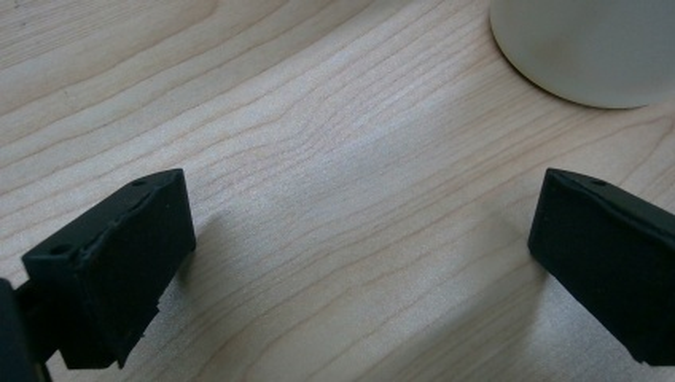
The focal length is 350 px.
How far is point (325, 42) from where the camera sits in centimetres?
12.3

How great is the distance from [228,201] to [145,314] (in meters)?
0.040

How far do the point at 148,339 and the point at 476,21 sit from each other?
146mm

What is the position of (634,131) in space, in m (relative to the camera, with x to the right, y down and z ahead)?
(0.096, -0.019, 0.111)

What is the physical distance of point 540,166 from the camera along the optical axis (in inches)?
4.16

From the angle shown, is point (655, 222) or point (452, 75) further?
point (452, 75)

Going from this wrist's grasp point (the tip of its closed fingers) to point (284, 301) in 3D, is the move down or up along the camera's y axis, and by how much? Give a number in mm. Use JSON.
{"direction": "down", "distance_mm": 27}

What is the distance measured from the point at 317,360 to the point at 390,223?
0.040 meters

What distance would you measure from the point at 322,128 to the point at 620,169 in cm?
9.3

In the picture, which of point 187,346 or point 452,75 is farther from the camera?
point 452,75

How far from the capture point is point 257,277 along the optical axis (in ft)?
0.301

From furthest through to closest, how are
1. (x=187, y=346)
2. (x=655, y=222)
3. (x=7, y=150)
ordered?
(x=7, y=150) → (x=187, y=346) → (x=655, y=222)

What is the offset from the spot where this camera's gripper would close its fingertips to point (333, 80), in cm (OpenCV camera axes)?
(-1.1, -3.9, 0.5)

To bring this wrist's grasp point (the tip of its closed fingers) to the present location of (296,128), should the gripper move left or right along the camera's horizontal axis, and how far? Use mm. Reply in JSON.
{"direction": "left", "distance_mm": 23}

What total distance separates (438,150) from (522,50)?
44 millimetres

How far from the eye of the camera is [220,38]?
12.3 cm

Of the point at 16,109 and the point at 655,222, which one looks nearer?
the point at 655,222

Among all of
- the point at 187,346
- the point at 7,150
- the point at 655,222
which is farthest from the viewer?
the point at 7,150

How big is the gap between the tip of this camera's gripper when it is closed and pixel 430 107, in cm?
3.6

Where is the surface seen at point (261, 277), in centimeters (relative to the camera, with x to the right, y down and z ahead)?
(-2.0, 2.3, 9.2)

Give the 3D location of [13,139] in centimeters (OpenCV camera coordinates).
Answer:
(-10.1, -1.6, 10.7)

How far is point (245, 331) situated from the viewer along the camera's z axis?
0.284 feet

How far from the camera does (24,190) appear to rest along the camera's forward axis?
0.330 feet

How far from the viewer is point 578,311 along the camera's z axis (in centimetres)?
9.0

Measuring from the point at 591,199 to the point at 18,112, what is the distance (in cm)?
16.1

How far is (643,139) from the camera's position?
0.110 m

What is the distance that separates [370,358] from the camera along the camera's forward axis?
0.277 ft
